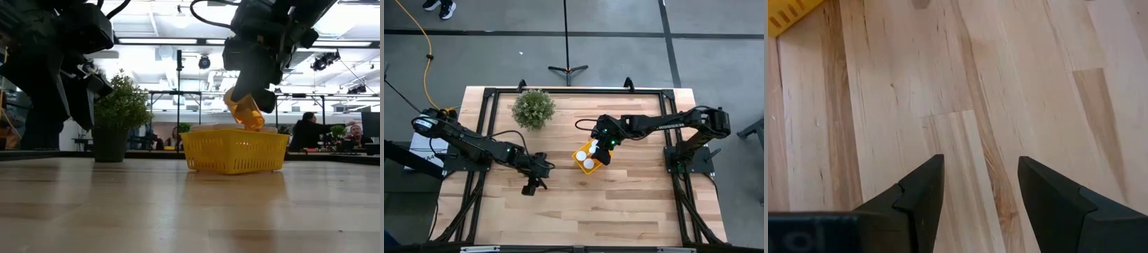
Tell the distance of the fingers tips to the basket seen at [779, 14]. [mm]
approx. 166 millimetres
